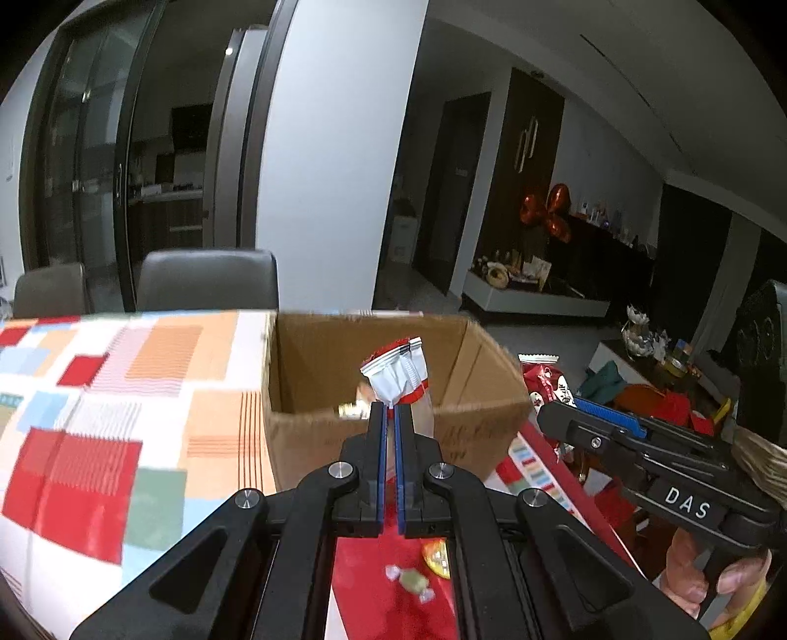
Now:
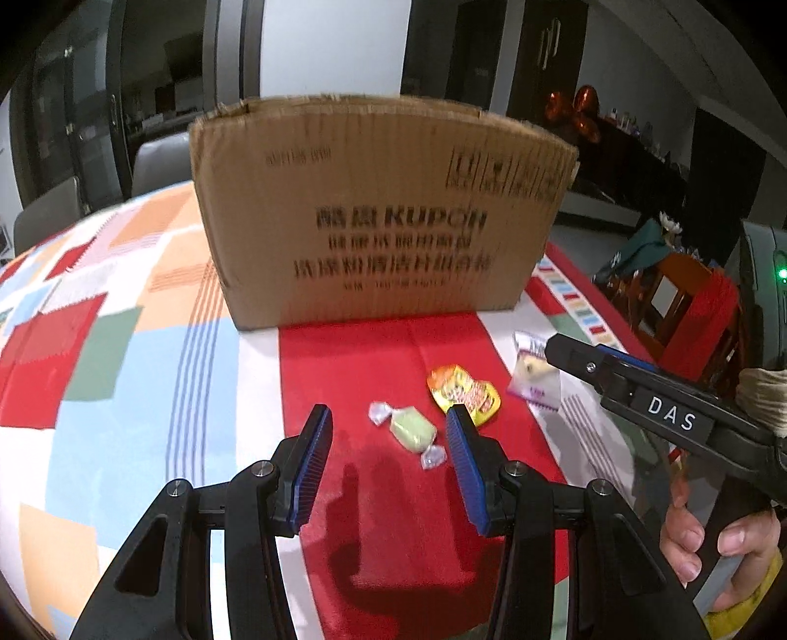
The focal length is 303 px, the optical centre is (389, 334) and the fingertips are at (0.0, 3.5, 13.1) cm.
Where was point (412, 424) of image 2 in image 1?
[413, 578]
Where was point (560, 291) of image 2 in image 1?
[520, 458]
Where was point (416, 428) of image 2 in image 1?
[416, 580]
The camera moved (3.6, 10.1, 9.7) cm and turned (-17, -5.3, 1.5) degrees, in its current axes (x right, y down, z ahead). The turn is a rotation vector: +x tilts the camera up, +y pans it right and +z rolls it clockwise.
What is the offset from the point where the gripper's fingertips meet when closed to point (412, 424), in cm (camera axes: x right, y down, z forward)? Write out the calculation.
Match in image 1: (413, 578)
Lens distortion: too large to triangulate
Estimated depth ≈ 16.2 cm
Right of the camera ≈ 1.2 cm
Down from the camera ≈ 5.0 cm
Offset = (right, down, depth) - fingertips = (1.2, 5.0, 16.2) - (0.0, 3.5, 13.1) = (1.2, 1.5, 3.1) cm
Between the fingers? no
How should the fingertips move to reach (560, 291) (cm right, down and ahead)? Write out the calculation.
Match in image 1: (520, 458)
Lens distortion: too large to triangulate
Estimated depth ≈ 28.8 cm
Right of the camera ≈ 18.5 cm
Down from the camera ≈ -4.7 cm
Offset = (right, down, depth) - fingertips = (18.5, -4.7, 28.8) - (0.0, 3.5, 13.1) = (18.5, -8.2, 15.7) cm
Between the fingers? no
